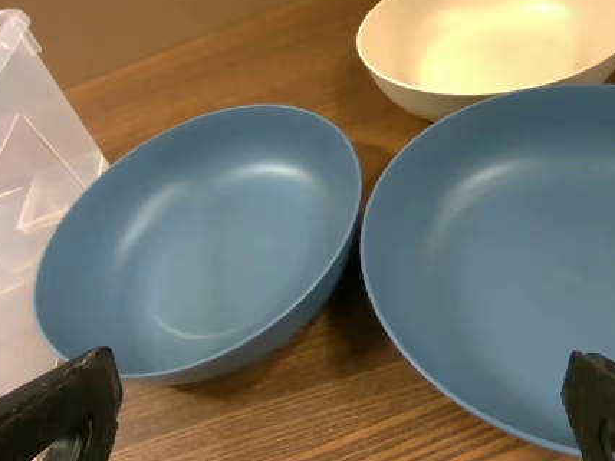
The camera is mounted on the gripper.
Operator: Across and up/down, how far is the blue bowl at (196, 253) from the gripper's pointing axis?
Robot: Move the gripper 108 mm to the left and 92 mm down.
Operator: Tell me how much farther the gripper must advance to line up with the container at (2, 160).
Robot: Approx. 189 mm.
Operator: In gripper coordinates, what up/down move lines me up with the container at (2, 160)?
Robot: The up/down move of the end effector in its own frame that lines it up with the container at (2, 160) is 22 mm down.
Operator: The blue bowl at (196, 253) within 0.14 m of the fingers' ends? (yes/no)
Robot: no
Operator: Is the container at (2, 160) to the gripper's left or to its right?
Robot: Pretty sure it's left.
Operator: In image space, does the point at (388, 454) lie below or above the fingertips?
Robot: In the picture, the point at (388, 454) is below the fingertips.
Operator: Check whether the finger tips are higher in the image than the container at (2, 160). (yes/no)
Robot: No.
